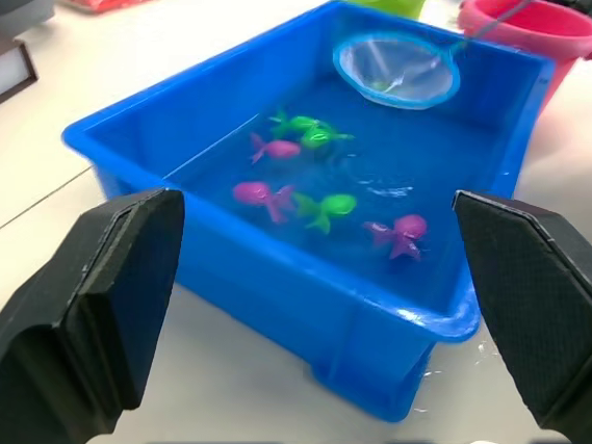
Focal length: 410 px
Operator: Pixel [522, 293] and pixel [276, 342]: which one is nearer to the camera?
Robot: Pixel [522, 293]
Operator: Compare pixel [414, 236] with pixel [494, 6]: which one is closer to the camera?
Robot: Pixel [414, 236]
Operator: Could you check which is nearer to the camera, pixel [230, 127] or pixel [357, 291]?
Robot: Pixel [357, 291]
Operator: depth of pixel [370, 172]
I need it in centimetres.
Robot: ~27.1 centimeters
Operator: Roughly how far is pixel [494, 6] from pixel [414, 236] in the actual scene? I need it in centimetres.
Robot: ~23.9 centimeters
